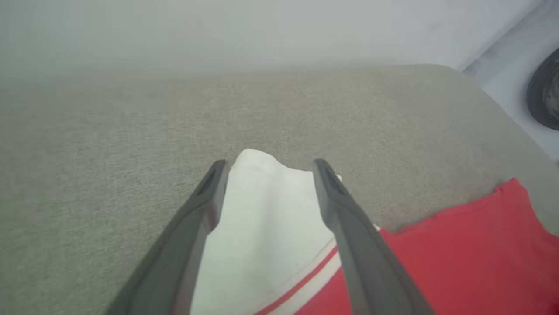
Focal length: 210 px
Pick the nearer of pixel column 277, row 208 and pixel column 201, row 122. -> pixel column 277, row 208
Pick the nearer of pixel column 414, row 37 and pixel column 123, row 230. -> pixel column 123, row 230
Pick the nearer of pixel column 77, row 75 and pixel column 62, row 138. -> pixel column 62, row 138
